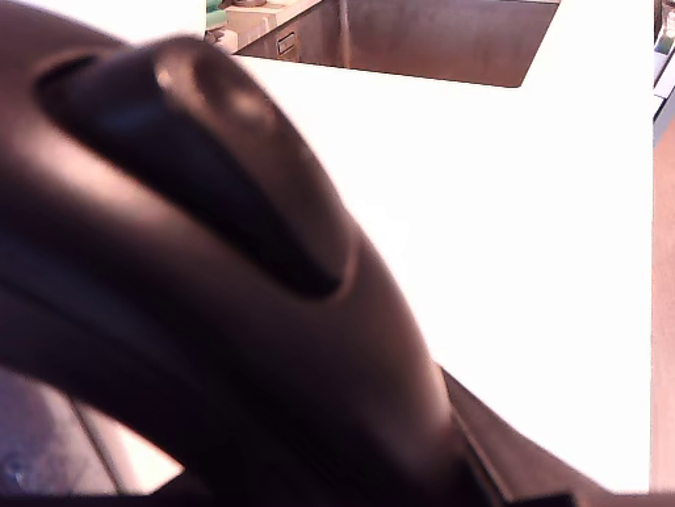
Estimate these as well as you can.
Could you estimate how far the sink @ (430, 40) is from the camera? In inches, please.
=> 44.6 inches.
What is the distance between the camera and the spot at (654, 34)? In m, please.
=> 1.128 metres.
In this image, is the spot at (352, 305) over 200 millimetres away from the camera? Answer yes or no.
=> No.
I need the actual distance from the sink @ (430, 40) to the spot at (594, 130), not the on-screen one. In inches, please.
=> 25.5 inches.
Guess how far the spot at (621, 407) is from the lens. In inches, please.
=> 11.9 inches.
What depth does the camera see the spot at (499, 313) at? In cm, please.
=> 36.3 centimetres.
